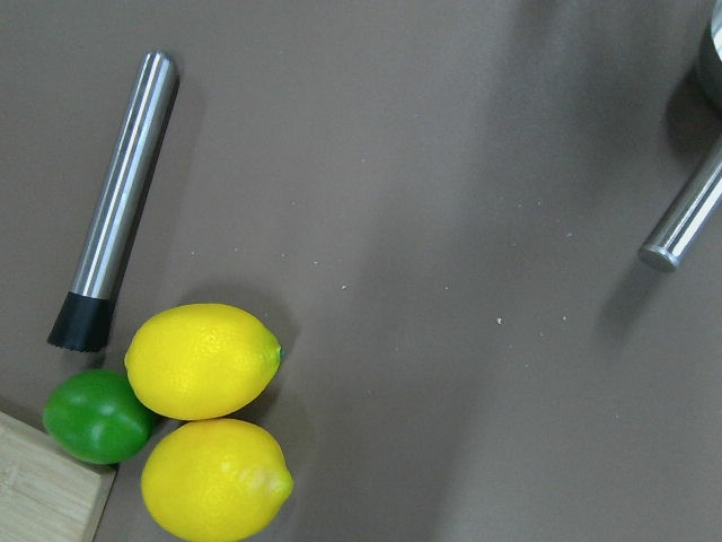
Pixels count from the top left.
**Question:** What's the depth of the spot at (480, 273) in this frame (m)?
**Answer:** About 0.317 m.

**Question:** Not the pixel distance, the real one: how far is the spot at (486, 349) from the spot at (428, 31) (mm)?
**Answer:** About 207 mm.

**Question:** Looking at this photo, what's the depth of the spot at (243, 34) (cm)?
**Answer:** I'd estimate 36.3 cm.

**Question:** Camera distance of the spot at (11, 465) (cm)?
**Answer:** It's about 34.1 cm away.

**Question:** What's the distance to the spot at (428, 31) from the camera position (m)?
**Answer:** It's roughly 0.340 m from the lens.

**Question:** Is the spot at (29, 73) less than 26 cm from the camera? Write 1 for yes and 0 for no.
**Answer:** 0

